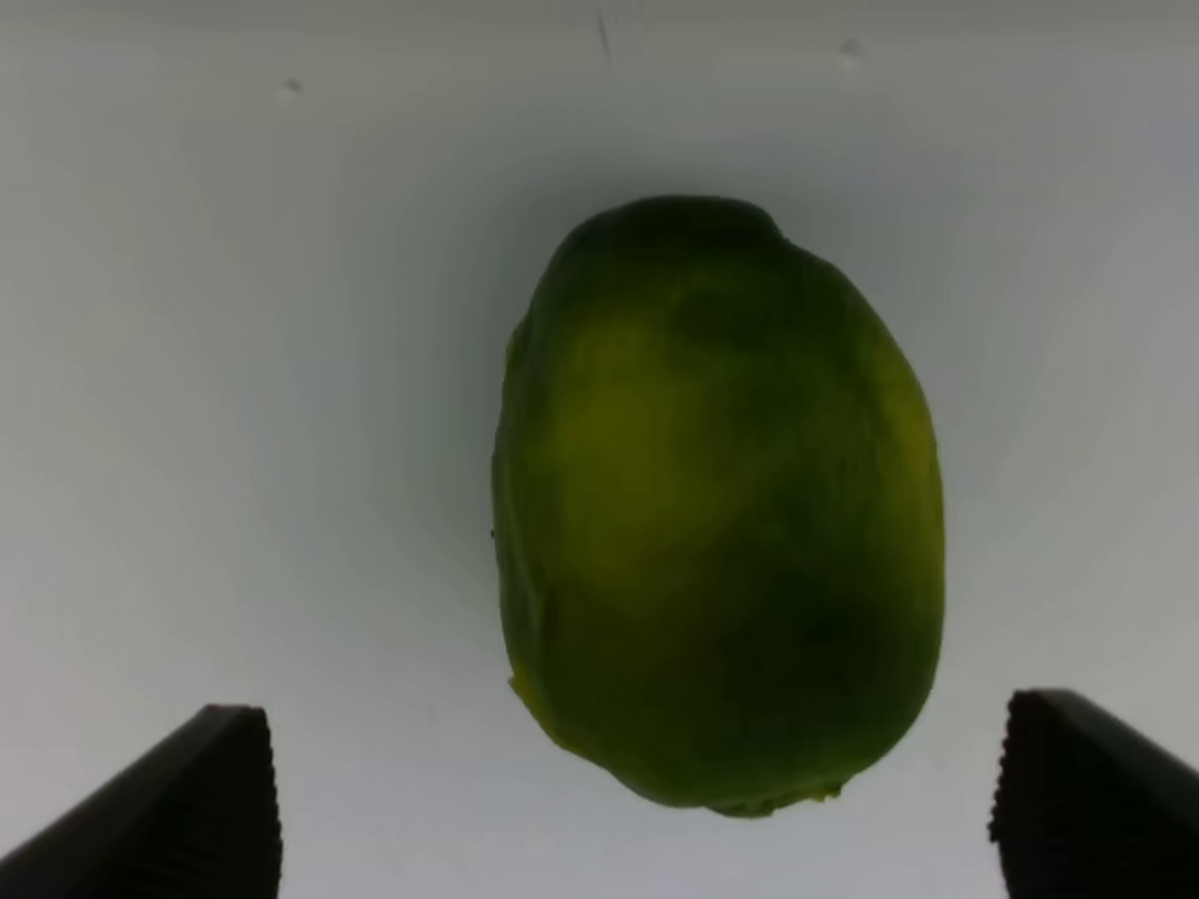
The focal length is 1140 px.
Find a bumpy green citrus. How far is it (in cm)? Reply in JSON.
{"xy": [722, 508], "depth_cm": 11.8}
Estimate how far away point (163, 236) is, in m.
0.165
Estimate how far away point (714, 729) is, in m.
0.124
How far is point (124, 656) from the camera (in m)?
0.169
